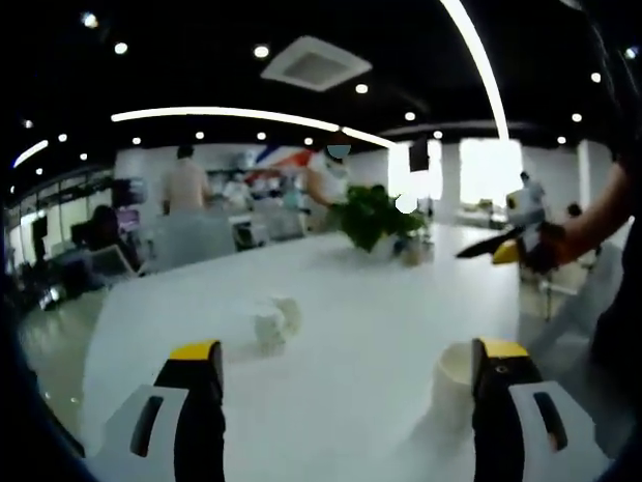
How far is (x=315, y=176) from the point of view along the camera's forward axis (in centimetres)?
171.5

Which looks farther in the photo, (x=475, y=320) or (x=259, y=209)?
(x=259, y=209)

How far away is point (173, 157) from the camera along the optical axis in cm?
392.9

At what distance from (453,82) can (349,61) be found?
6.408 ft

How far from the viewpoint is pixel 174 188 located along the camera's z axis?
191.7 centimetres

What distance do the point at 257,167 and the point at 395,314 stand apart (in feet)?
18.080

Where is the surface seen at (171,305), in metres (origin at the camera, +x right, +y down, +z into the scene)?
(-0.468, 0.189, 0.547)

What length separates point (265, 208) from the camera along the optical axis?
8.873 feet

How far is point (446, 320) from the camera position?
41.9cm

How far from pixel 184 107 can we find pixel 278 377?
12.132 feet

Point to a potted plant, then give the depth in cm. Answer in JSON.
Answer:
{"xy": [373, 216], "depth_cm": 76.3}

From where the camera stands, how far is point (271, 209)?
9.041ft

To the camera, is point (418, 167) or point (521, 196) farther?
point (418, 167)

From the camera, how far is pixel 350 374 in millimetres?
308

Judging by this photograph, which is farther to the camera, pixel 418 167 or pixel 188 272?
pixel 418 167

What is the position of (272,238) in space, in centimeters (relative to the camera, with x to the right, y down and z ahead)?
(-58.3, -2.7, 264.1)

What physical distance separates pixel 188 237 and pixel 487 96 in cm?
453.1

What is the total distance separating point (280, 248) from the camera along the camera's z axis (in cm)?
118.8
